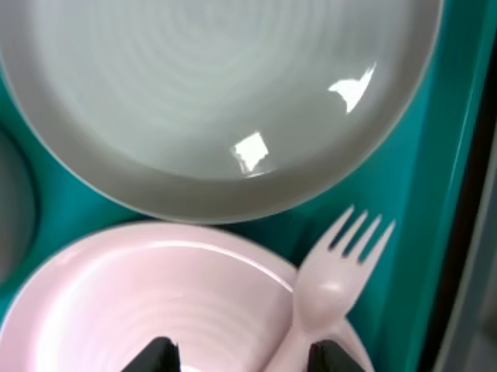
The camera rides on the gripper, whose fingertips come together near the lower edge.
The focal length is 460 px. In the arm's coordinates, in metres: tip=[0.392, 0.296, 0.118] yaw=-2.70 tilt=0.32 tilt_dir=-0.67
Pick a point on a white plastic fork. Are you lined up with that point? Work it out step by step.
White plastic fork: pixel (333, 276)
Going straight down, the gripper lands at: (281, 232)
Error right in the picture ≈ 0.023 m
Error up in the picture ≈ -0.011 m
Picture right, in the arm's axes = (cos(yaw), sin(yaw)) = (cos(-2.70), sin(-2.70)) = (-0.904, -0.427)
Picture up, in the arm's axes = (-sin(yaw), cos(yaw)) = (0.427, -0.904)
Move = error right × picture right + error up × picture up = 0.023 × (-0.904, -0.427) + (-0.011) × (0.427, -0.904) = (-0.025, 0.000) m
Goal = tip + move = (0.392, 0.296) + (-0.025, 0.000) = (0.367, 0.296) m
Distance to move = √((-0.025)² + 0.000²) = 0.025 m
Lined up (within 0.02 m)? 0.025 ≥ 0.02, so no
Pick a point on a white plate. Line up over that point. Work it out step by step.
White plate: pixel (179, 282)
Going straight down, the gripper lands at: (281, 232)
Error right in the picture ≈ -0.049 m
Error up in the picture ≈ -0.026 m
Picture right, in the arm's axes = (cos(yaw), sin(yaw)) = (cos(-2.70), sin(-2.70)) = (-0.904, -0.427)
Picture up, in the arm's axes = (-sin(yaw), cos(yaw)) = (0.427, -0.904)
Move = error right × picture right + error up × picture up = -0.049 × (-0.904, -0.427) + (-0.026) × (0.427, -0.904) = (0.033, 0.044) m
Goal = tip + move = (0.392, 0.296) + (0.033, 0.044) = (0.425, 0.340) m
Distance to move = √(0.033² + 0.044²) = 0.055 m
Lined up to begin with (within 0.02 m)? 0.055 ≥ 0.02, so no
